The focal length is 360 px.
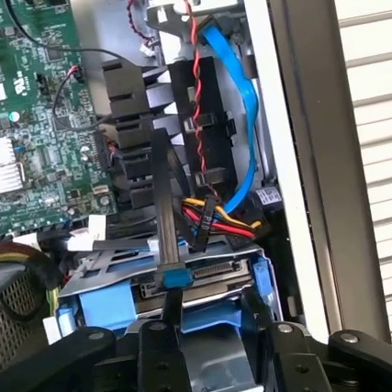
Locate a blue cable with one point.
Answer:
(250, 99)

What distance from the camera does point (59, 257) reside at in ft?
0.886

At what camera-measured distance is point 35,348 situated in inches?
10.01

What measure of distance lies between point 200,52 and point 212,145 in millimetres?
61

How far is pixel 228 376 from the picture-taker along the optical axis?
8.06 inches

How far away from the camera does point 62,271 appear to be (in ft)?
0.861

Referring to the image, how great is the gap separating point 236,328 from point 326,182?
11.6 cm

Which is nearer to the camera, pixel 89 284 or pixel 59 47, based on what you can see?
pixel 89 284

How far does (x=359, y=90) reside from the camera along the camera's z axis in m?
0.367

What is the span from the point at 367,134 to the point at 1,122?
1.139 ft

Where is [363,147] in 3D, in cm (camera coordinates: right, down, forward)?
(17.2, -5.0, 37.3)

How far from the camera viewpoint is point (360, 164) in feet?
0.609

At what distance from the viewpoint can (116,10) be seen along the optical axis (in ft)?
1.044

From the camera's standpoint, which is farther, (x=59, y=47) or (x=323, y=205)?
(x=59, y=47)

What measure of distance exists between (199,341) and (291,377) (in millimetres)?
177

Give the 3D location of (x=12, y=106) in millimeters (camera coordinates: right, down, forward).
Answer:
(-157, -76, 304)

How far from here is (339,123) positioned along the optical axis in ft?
0.590

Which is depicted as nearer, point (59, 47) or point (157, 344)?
point (157, 344)
